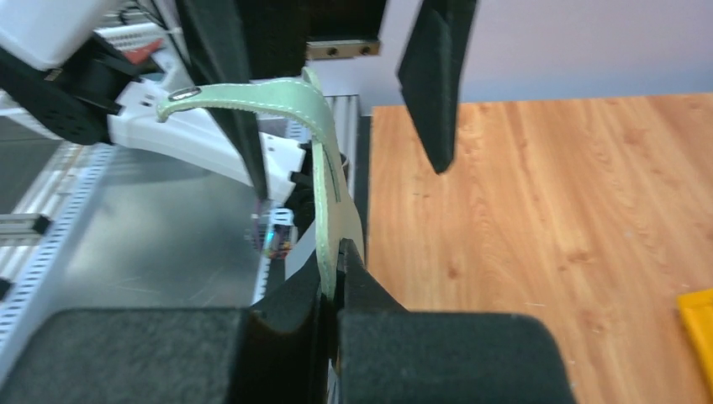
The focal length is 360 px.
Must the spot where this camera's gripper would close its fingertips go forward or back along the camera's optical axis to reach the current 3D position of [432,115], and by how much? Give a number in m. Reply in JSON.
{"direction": "forward", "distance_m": 0.032}

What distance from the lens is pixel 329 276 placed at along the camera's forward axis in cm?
9.8

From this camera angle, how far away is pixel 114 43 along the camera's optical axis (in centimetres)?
73.5

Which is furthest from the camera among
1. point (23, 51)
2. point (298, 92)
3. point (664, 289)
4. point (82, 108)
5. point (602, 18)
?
point (602, 18)

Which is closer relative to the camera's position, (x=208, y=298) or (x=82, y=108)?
(x=82, y=108)

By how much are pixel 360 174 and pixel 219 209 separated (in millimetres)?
235

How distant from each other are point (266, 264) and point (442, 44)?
0.42 meters

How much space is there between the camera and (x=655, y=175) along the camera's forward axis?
1.765 ft

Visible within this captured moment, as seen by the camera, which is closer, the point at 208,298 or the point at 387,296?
the point at 387,296

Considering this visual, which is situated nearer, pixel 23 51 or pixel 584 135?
pixel 23 51

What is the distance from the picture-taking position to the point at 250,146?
16.3 cm

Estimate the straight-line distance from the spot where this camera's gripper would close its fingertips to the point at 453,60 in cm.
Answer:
9.9

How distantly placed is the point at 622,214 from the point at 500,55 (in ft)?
1.06

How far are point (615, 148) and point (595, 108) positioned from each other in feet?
0.33

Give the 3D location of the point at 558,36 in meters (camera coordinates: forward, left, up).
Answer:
(0.598, -0.343, 0.272)

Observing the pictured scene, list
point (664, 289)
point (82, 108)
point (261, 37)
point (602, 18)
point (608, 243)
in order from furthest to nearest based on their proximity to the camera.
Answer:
point (602, 18), point (608, 243), point (664, 289), point (82, 108), point (261, 37)

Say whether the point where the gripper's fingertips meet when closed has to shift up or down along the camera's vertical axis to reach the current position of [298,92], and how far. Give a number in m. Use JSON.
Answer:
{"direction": "up", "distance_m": 0.052}

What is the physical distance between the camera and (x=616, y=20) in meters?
0.57

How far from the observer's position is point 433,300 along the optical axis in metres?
0.46

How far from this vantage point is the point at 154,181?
63.5 cm

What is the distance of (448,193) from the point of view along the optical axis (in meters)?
0.56

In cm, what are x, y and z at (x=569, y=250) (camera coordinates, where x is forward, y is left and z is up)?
(48.2, -29.1, -6.8)

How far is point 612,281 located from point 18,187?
97.8 centimetres

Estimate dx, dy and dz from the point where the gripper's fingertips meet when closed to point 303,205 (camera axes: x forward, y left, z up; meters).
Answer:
(0.275, 0.052, 0.013)

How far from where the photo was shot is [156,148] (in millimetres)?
382

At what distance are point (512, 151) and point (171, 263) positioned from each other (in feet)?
1.84

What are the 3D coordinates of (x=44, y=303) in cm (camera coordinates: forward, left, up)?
(51.3, 44.1, -14.8)
